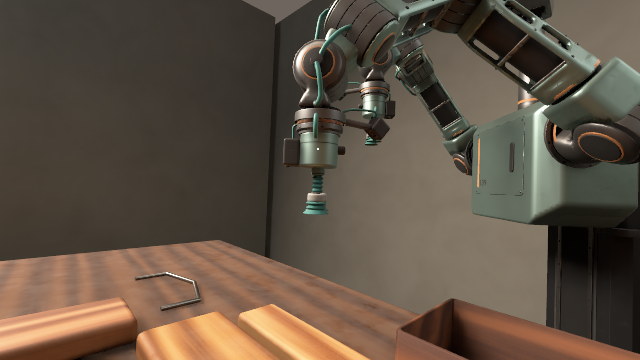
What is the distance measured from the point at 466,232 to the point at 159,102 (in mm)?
2597

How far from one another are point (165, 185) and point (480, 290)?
99.35 inches

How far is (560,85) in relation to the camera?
47.1cm

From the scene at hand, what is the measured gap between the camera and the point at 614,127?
1.449 ft

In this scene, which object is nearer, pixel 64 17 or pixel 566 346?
pixel 566 346

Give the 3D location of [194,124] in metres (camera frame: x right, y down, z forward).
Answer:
(-1.173, -0.519, 2.707)

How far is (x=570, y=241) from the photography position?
0.727 meters

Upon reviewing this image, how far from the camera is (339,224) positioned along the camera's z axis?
2.552 meters

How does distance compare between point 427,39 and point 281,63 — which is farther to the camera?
point 281,63

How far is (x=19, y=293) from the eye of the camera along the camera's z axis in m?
0.491

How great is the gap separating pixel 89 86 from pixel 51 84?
0.696 feet

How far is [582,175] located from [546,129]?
0.112m

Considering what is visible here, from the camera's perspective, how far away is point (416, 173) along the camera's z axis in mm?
2041

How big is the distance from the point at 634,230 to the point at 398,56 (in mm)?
612

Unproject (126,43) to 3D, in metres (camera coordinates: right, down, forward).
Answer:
(-1.560, -1.101, 2.335)

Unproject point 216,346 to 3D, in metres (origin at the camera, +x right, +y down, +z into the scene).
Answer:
(-0.108, 0.174, 0.303)

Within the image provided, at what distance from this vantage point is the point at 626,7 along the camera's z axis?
4.347 ft

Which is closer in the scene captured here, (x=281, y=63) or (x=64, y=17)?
(x=64, y=17)

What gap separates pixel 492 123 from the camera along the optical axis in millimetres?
784

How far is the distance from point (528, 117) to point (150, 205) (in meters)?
2.663

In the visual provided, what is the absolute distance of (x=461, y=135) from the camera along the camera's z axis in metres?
0.916

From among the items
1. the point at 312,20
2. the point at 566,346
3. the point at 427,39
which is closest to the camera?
the point at 566,346

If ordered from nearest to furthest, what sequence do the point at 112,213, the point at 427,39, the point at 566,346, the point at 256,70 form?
the point at 566,346, the point at 427,39, the point at 112,213, the point at 256,70
